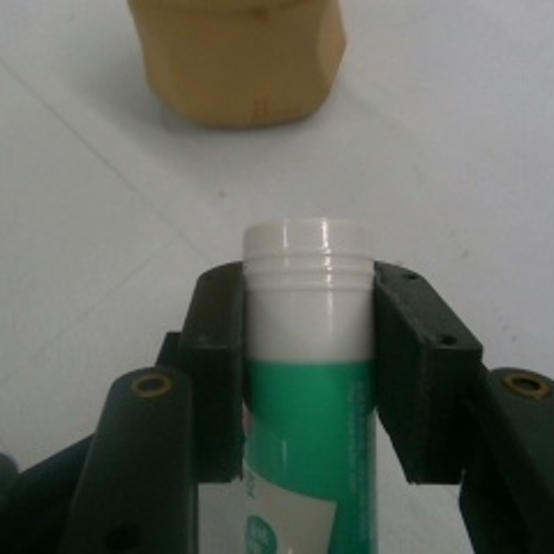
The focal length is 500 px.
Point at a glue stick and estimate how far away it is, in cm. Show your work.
Location: (308, 481)
Opposite edges: (252, 386), (370, 386)
Size in the image = 370 - 252 = 118 px
Actual size ≈ 1.8 cm
Distance from the camera = focal length × actual size / size in the image = 500 × 1.8 / 118 = 7.6 cm
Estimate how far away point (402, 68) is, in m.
0.225
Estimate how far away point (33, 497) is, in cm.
6.2
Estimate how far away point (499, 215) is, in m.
0.196
